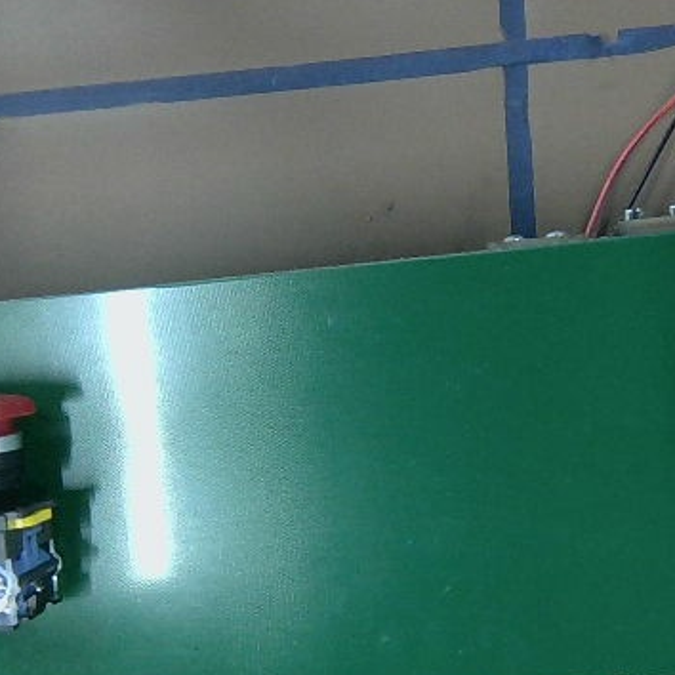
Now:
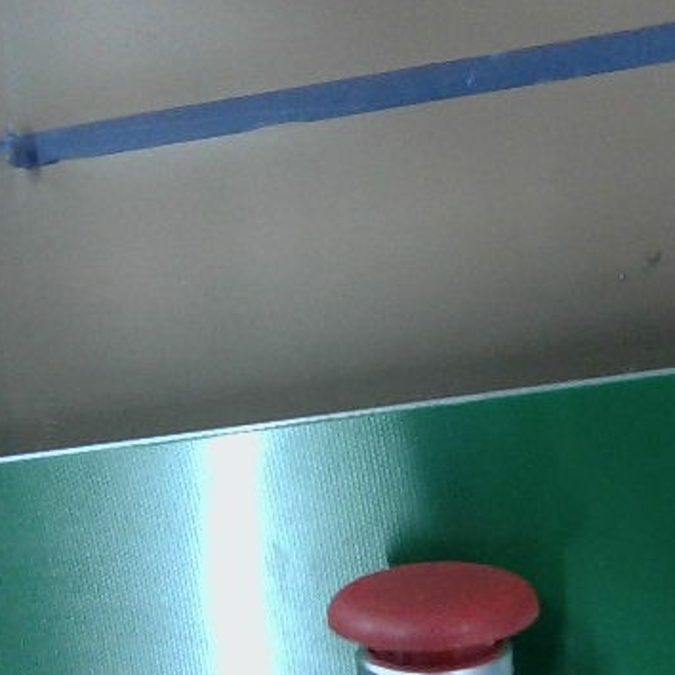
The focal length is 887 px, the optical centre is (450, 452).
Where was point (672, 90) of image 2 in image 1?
[402, 97]
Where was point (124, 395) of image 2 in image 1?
[34, 283]
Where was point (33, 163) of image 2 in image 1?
out of view
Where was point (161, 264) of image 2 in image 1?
[62, 193]
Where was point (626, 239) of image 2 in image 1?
[371, 193]
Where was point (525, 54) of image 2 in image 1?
[310, 67]
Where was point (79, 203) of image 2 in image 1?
[5, 148]
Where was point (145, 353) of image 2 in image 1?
[49, 254]
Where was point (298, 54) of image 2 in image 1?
[161, 56]
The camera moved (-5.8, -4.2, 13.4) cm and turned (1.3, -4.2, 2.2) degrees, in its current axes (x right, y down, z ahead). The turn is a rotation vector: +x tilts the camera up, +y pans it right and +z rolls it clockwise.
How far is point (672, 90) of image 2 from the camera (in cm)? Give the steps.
Match in image 1: (402, 97)
Lens distortion: small
Corrected for the turn = (402, 97) rotated by (-1.3, 4.2, -2.2) degrees = (454, 122)
Shift in x = 454 − 672 = -218 px
Pixels from centre = 454 − 450 = 4 px
Depth = (focal length × move right − pixels from centre × move ahead) ÷ shift = (887 × (-5.8) − 4 × 13.4) ÷ (-218) = (-5144.6 − 53.6) ÷ (-218) = -5198.2 ÷ (-218) = 23.8 cm
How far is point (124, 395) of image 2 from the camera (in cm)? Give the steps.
Match in image 1: (34, 283)
Lens distortion: small
Corrected for the turn = (34, 283) rotated by (-1.3, 4.2, -2.2) degrees = (107, 323)
Shift in y = 323 − 395 = -72 px
Pixels from centre = 323 − 452 = -129 px
Depth = (focal length × move down − pixels from centre × move ahead) ÷ shift = (887 × (-4.2) − (-129) × 13.4) ÷ (-72) = (-3725.4 − (-1728.6)) ÷ (-72) = -1996.8 ÷ (-72) = 27.7 cm
